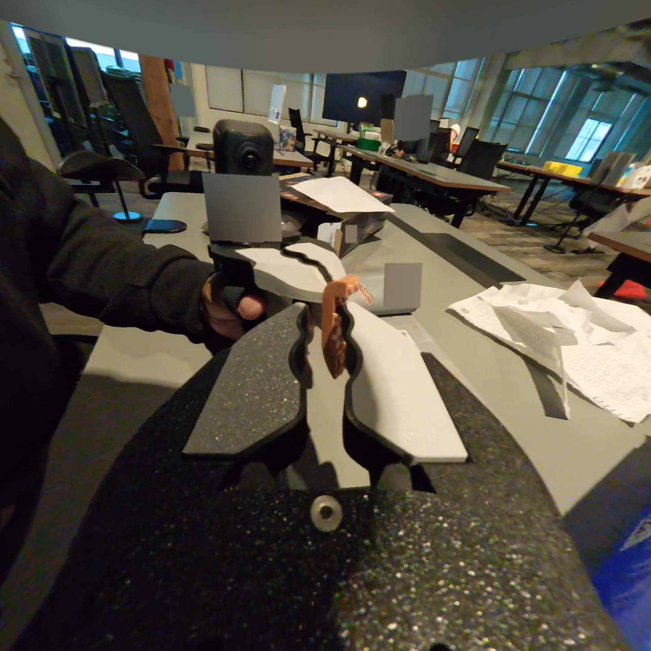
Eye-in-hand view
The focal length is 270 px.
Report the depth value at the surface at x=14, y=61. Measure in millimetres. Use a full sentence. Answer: From the lens, the surface at x=14, y=61 is about 2510 millimeters away.
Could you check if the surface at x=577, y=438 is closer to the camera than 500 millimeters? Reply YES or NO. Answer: YES
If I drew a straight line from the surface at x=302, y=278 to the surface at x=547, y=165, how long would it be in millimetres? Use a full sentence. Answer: The surface at x=302, y=278 and the surface at x=547, y=165 sit about 5231 millimeters from each other.
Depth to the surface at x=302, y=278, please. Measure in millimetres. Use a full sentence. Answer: The surface at x=302, y=278 has a depth from the camera of 156 millimeters.
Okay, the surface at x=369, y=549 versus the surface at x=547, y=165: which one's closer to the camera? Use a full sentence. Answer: In the depth comparison of the surface at x=369, y=549 and the surface at x=547, y=165, the closer one is the surface at x=369, y=549.
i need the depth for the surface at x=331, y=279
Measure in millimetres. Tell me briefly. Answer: The depth of the surface at x=331, y=279 is 157 millimeters.
